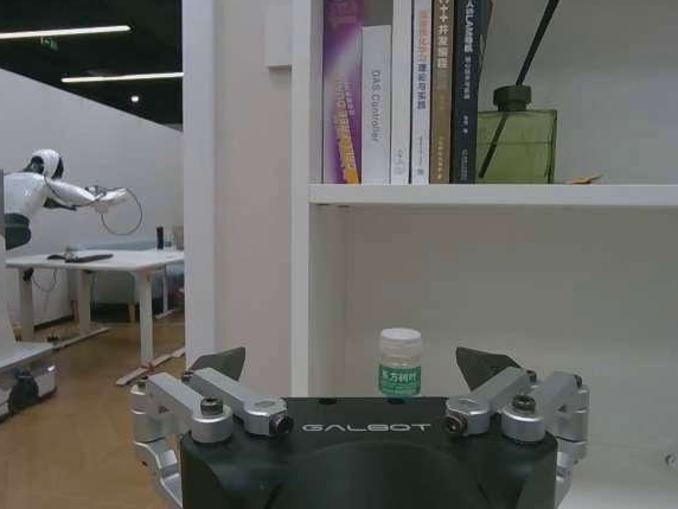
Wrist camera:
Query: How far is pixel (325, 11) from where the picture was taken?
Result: 49.1 cm
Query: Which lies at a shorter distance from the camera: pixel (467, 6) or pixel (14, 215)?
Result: Pixel (467, 6)
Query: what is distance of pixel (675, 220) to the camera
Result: 61.6 cm
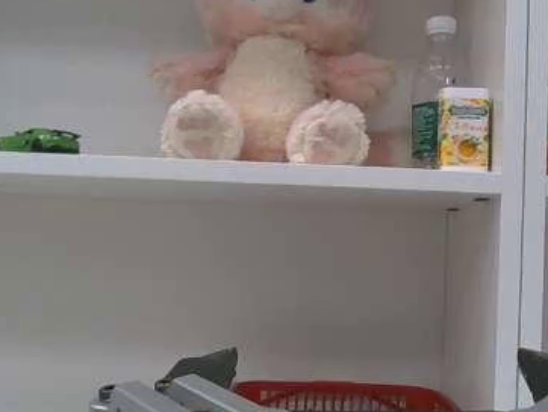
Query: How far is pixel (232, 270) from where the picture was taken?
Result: 72.9 cm
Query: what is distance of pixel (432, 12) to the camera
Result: 72.4 cm
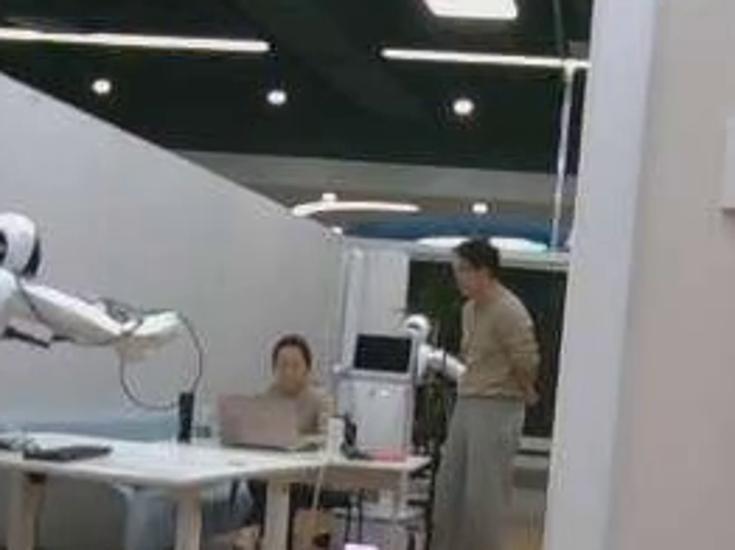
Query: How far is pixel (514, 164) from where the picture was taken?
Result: 690.2 cm
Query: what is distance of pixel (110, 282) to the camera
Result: 552.0 cm
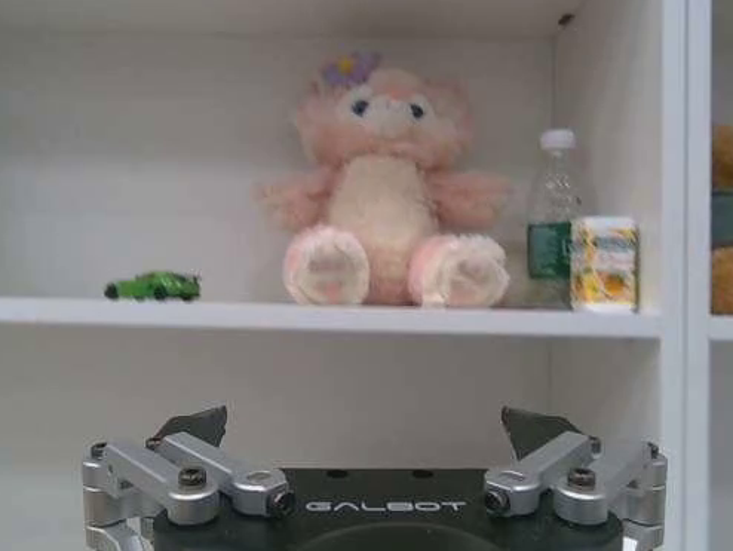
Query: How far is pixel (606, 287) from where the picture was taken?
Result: 48.5 cm
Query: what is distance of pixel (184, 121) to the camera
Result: 67.9 cm
